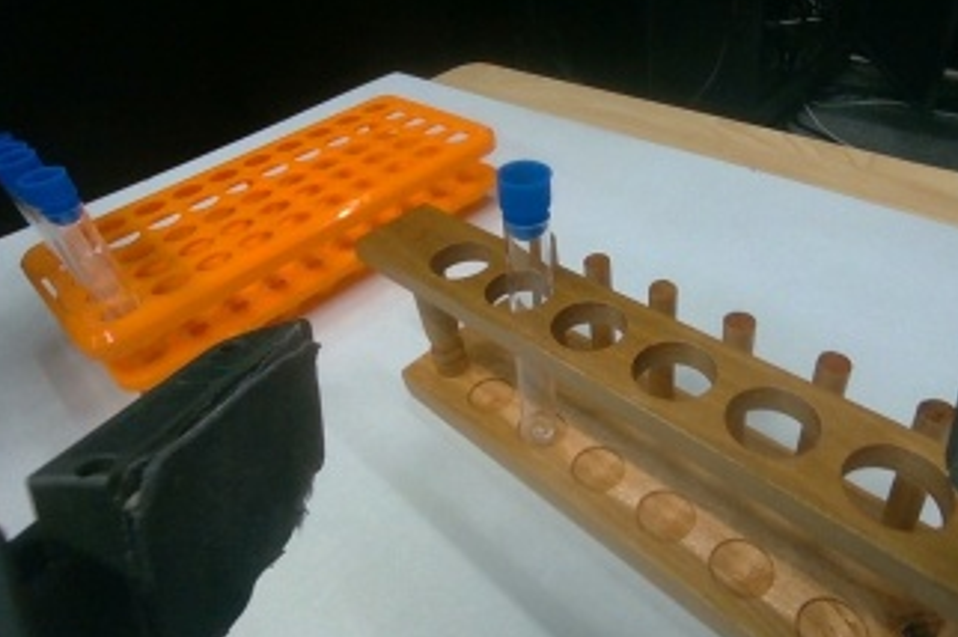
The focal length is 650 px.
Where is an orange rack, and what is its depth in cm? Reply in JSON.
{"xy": [233, 242], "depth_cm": 32.8}
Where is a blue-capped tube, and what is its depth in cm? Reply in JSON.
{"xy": [528, 174], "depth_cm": 18.6}
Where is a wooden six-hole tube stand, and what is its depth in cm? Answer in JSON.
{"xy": [807, 564], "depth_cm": 20.1}
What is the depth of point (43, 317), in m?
0.381
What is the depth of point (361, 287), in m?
0.368
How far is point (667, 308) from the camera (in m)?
0.220
